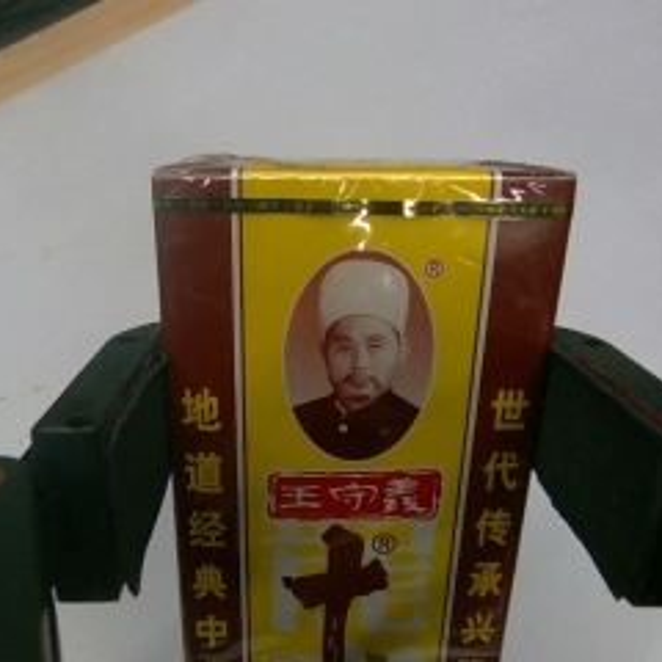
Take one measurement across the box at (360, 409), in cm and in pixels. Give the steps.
Real size ≈ 5.2 cm
Opposite edges: (169, 409), (536, 409)
Apparent size = 536 − 169 = 367 px
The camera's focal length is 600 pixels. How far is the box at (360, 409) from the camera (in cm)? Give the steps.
Distance = focal length × real size / apparent size = 600 × 5.2 / 367 = 8.5 cm
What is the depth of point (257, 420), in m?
0.085
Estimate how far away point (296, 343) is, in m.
0.082
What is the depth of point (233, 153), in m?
0.291
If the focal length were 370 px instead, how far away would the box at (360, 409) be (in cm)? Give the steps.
Distance = focal length × real size / apparent size = 370 × 5.2 / 367 = 5.2 cm
